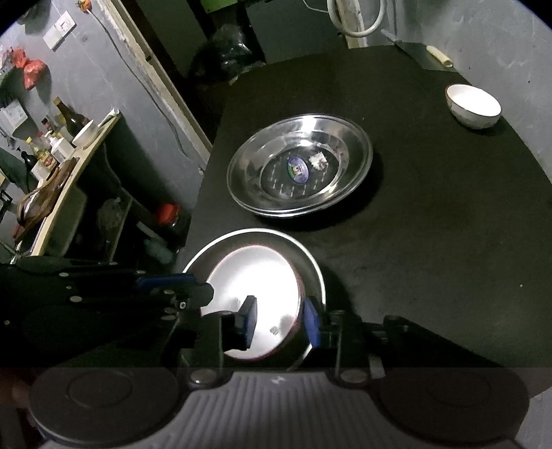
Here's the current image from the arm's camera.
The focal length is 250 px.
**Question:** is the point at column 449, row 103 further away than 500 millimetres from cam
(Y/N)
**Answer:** N

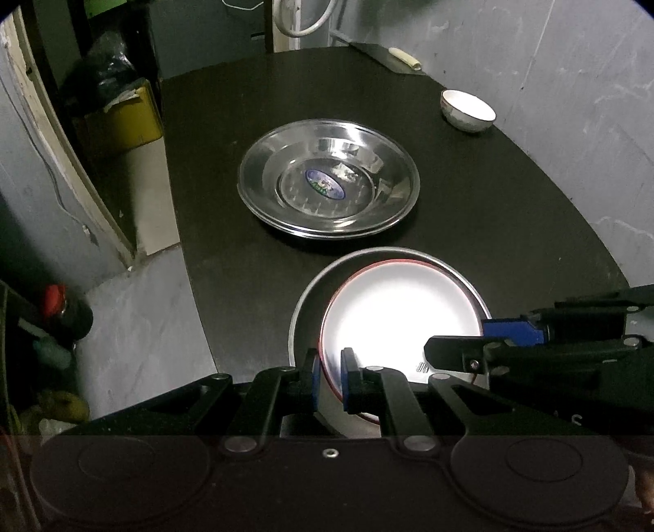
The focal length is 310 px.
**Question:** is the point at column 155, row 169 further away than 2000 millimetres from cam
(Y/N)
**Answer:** N

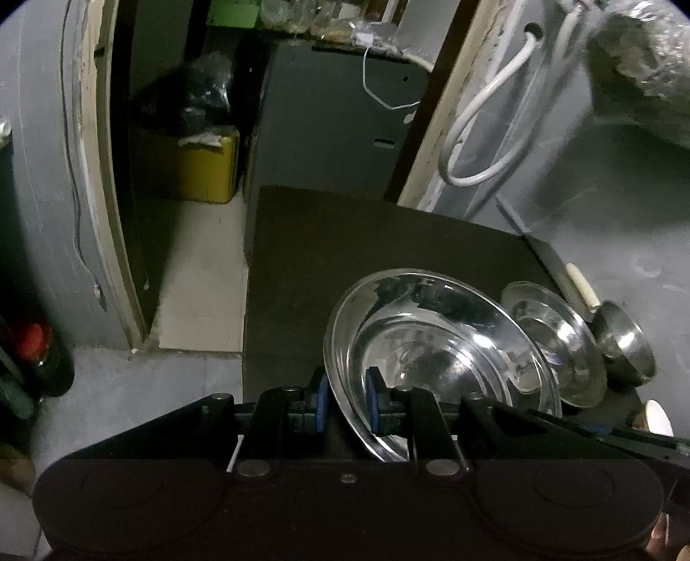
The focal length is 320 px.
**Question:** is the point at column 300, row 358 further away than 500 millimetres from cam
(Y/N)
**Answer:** N

